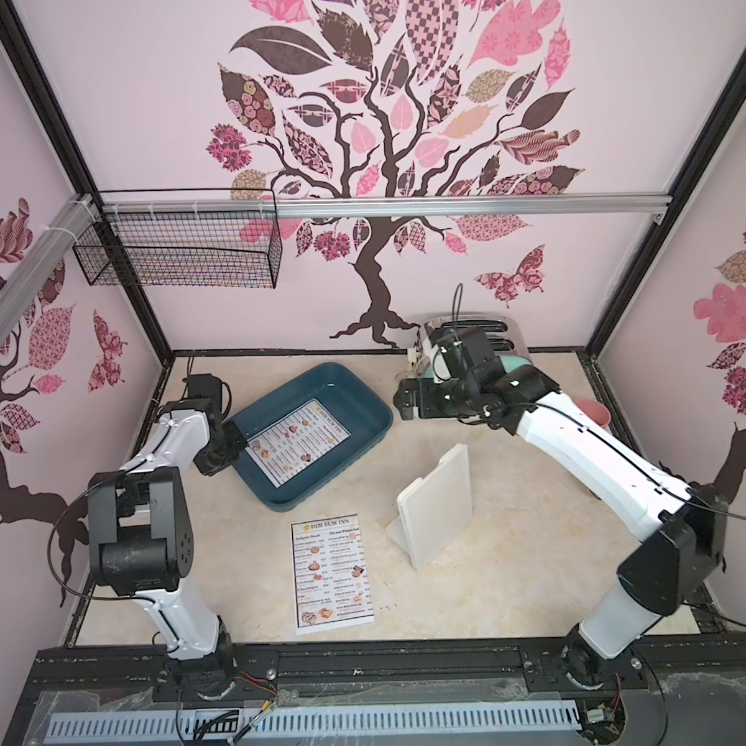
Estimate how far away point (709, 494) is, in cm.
45.6
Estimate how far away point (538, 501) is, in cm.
95.1
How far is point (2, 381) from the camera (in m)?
0.71
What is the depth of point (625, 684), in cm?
72.9
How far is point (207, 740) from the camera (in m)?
0.70
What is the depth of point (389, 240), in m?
1.04
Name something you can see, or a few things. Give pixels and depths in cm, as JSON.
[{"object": "old Dim Sum Inn menu", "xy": [330, 567], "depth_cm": 87.1}, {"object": "clear acrylic menu holder", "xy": [434, 510], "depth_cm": 76.6}, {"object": "white slotted cable duct", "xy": [567, 713], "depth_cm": 71.9}, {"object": "black wire basket", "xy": [175, 239], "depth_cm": 96.7}]
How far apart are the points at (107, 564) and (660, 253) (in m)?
1.19
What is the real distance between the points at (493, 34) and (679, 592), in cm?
84.5
